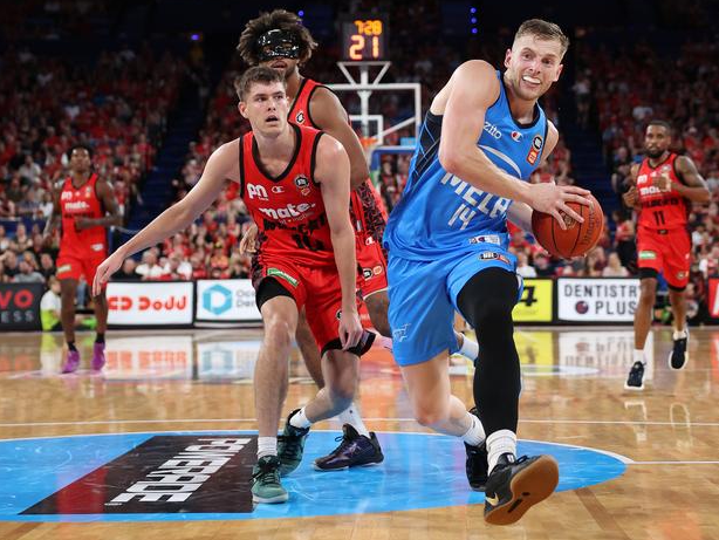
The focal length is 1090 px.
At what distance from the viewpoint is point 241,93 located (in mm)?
4837

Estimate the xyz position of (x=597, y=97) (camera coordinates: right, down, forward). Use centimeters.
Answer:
(512, -370, 2340)

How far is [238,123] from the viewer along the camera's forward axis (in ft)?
74.7

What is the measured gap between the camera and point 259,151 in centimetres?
494

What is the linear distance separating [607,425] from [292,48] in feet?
9.85

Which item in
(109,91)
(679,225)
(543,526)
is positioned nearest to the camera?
(543,526)

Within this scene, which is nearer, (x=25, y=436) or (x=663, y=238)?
(x=25, y=436)

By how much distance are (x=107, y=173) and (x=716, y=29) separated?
1466 cm

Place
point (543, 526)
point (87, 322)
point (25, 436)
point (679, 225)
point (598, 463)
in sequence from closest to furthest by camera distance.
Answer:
point (543, 526) → point (598, 463) → point (25, 436) → point (679, 225) → point (87, 322)

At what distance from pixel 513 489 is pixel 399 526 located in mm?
866

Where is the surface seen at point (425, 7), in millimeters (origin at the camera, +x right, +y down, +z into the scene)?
(1599, -6340, 26309)

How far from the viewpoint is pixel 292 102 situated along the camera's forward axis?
225 inches

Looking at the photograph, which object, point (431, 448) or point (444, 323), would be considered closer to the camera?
point (444, 323)

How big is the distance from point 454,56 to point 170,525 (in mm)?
21467

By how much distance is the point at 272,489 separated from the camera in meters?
4.54

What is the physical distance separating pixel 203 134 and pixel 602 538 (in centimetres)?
1950

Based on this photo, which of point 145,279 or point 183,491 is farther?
point 145,279

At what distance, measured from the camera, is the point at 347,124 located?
5.68m

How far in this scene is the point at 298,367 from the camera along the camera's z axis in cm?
1069

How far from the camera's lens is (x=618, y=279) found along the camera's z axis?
55.4 feet

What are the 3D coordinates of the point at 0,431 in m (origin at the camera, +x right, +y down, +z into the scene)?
(-2.22, 1.00, 6.73)

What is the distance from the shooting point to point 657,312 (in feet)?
55.9

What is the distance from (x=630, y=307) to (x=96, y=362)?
9.17m
